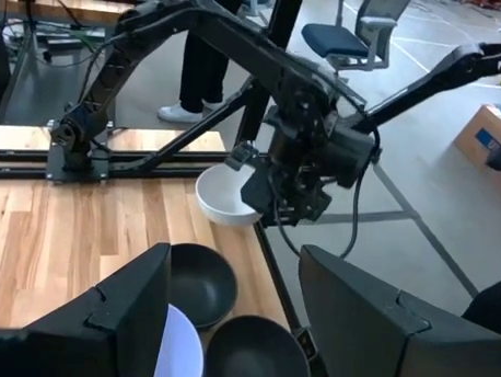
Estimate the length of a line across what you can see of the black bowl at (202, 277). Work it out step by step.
True span ≈ 14.2 cm
Edge pixels: (203, 246), (203, 329)
Apparent span = 329 - 246 = 83 px
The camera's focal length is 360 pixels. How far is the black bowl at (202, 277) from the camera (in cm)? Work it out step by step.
Depth = focal length × true span / apparent span = 360 × 14.2 / 83 = 61.6 cm
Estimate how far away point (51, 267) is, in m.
0.62
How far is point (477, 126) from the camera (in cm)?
300.2
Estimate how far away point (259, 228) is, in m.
0.78
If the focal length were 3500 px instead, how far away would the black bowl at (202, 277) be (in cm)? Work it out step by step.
Depth = focal length × true span / apparent span = 3500 × 14.2 / 83 = 598.8 cm
